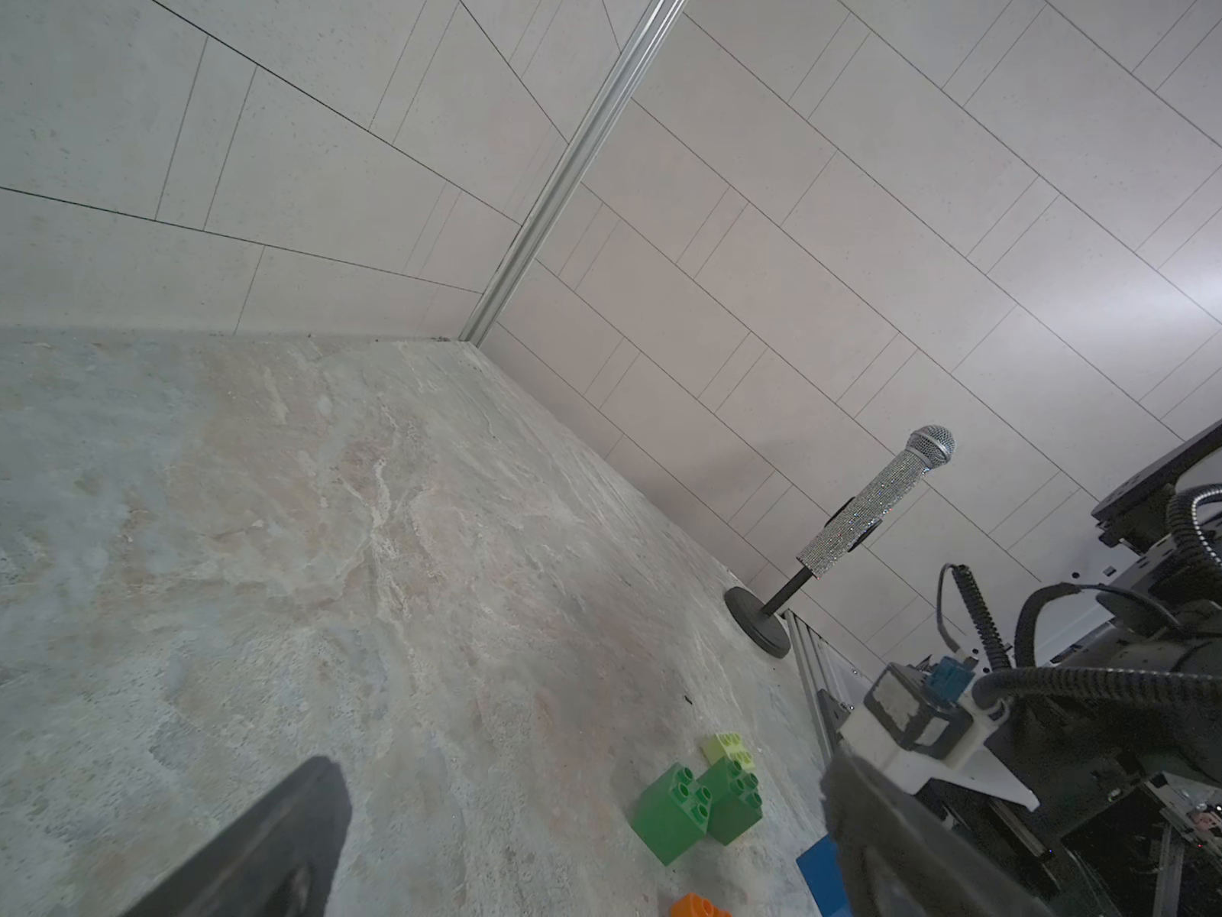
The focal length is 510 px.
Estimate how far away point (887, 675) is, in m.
0.277
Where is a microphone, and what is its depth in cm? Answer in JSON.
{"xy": [928, 450], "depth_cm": 60.0}
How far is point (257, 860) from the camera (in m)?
0.069
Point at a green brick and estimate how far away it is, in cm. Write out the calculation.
Location: (674, 807)
Edge pixels: (642, 838), (703, 788)
Apparent span = √((703 − 642)² + (838 − 788)²) = 79 px
Actual span ≈ 4.8 cm
Distance = focal length × actual span / apparent span = 510 × 4.8 / 79 = 31.0 cm
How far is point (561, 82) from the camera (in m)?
0.642
